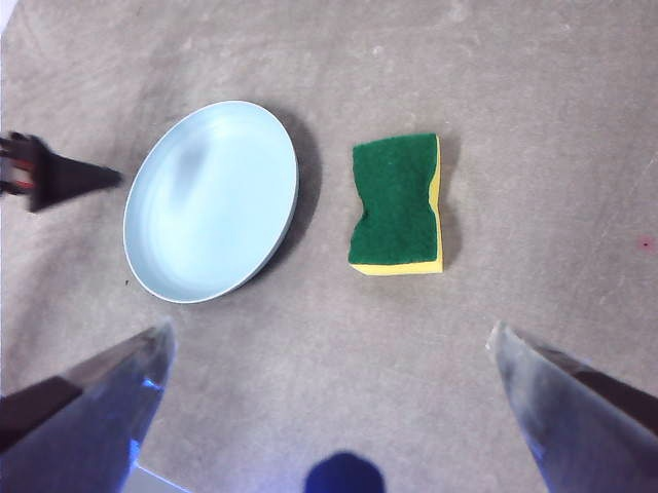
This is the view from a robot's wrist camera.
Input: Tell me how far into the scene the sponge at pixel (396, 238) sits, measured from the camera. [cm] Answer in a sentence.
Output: The camera sees the sponge at pixel (396, 238) at a depth of 33.2 centimeters.
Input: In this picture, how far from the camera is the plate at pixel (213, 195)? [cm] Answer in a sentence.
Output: The estimated depth of the plate at pixel (213, 195) from the camera is 46.2 centimeters.
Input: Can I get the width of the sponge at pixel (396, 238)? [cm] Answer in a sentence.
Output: The sponge at pixel (396, 238) is roughly 5.6 centimeters across.
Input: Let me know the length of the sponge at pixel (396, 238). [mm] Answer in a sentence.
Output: The object referred to as the sponge at pixel (396, 238) is roughly 104 millimeters long.
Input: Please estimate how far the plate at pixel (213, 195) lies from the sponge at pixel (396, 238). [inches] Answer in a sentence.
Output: The straight-line distance between the plate at pixel (213, 195) and the sponge at pixel (396, 238) is 8.5 inches.
